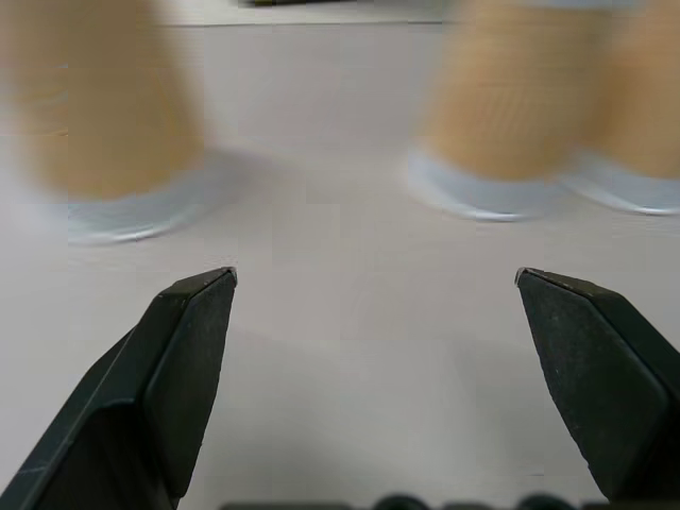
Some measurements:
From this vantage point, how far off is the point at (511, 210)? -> 17.5 cm
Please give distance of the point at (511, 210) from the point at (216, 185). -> 12.4 cm
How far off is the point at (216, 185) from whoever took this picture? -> 17.7 cm
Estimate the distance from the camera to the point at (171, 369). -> 6.5 cm
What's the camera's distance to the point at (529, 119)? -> 15.8 cm
